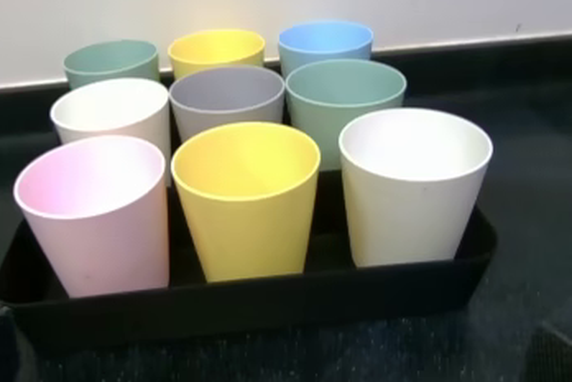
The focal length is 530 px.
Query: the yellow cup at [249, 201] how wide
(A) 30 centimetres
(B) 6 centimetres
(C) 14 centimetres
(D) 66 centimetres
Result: (B)
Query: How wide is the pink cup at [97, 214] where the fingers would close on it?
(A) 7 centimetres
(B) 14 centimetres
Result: (A)
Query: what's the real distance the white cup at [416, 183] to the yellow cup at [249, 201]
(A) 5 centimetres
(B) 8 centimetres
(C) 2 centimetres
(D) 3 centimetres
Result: (B)
